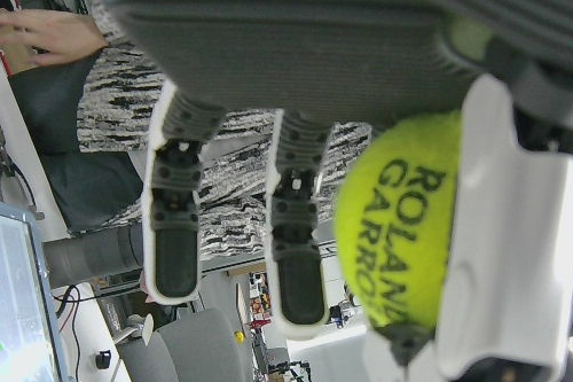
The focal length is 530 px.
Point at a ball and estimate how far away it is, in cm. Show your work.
Position in the image: (393, 216)
Edge pixels: (382, 327), (404, 120)
Size in pixels = sqrt((404 - 382)**2 + (327 - 120)**2) = 208 px
True size ~ 3.8 cm
Distance from the camera = focal length * true size / size in pixels = 530 * 3.8 / 208 = 9.7 cm
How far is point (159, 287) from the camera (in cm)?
18.6
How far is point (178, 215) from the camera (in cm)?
18.7
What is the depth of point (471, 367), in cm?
7.5
